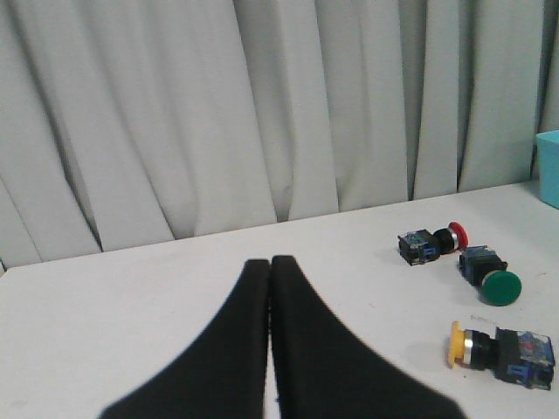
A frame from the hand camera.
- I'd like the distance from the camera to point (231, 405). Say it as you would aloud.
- six centimetres
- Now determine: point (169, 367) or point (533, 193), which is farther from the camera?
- point (533, 193)
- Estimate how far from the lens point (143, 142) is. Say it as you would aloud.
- sixty centimetres
